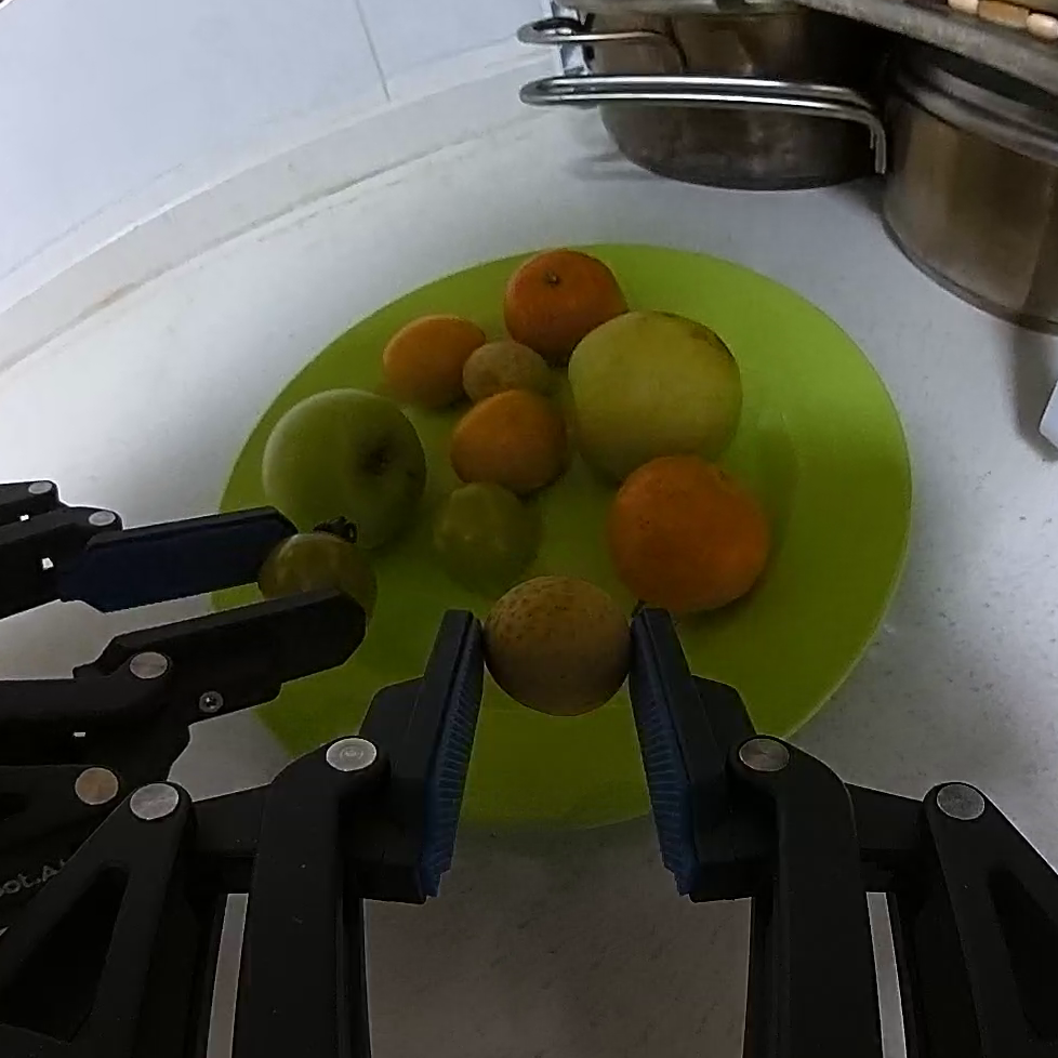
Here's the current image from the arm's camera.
### Judging by the image, how wide do you think the brown round fruit at (554, 634) is?
0.025m

### From the camera's point of view, which is nearer: the brown round fruit at (554, 634) or the green plate?
The brown round fruit

